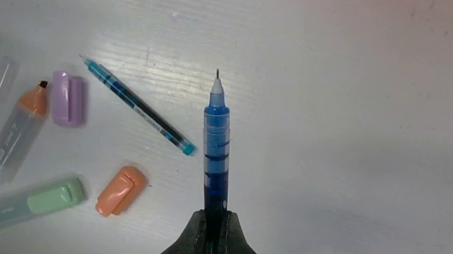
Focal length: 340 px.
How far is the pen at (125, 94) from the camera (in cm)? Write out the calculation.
Real size ≈ 12.5 cm
Opposite edges: (81, 55), (192, 152)
Size in pixels = sqrt((192 - 81)^2 + (152 - 55)^2) = 147 px
Depth = focal length * real size / size in pixels = 340 * 12.5 / 147 = 28.9 cm
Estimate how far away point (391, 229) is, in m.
0.27
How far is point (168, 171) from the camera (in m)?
0.29
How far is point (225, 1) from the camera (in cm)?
26.1
